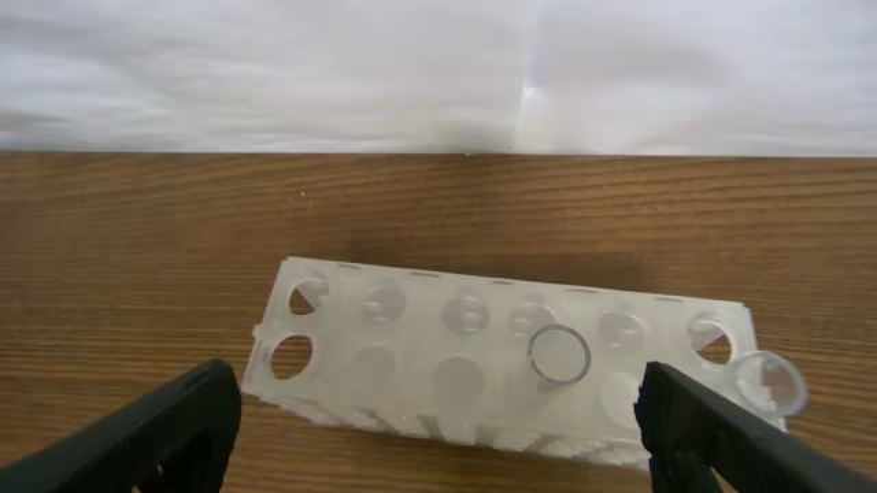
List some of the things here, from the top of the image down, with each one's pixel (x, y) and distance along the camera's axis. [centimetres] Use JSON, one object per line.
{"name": "white plastic sheet", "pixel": [680, 77], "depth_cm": 25.5}
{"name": "clear plastic tube", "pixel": [559, 355], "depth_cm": 16.0}

